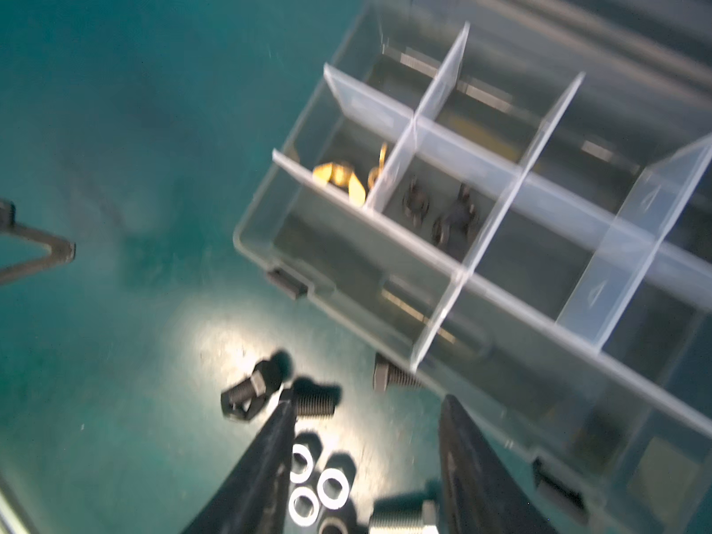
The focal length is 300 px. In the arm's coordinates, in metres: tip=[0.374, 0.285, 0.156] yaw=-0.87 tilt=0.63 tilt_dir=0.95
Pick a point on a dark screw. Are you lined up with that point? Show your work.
Dark screw: at (389, 375)
Spot straight below the gripper: (390, 363)
Error right in the image ≈ -0.001 m
Error up in the image ≈ -0.009 m
Image right, in the arm's axes = (cos(yaw), sin(yaw)) = (cos(-0.87), sin(-0.87)) = (0.645, -0.764)
Image up, in the arm's axes = (-sin(yaw), cos(yaw)) = (0.764, 0.645)
Move = error right · image right + error up · image up = -0.001 · (0.645, -0.764) + (-0.009) · (0.764, 0.645) = (-0.008, -0.005) m
Goal = tip + move = (0.374, 0.285) + (-0.008, -0.005) = (0.366, 0.280) m
Length of the move = √((-0.008)² + (-0.005)²) = 0.009 m
Lined up (within 0.02 m)? 0.009 < 0.02, so yes
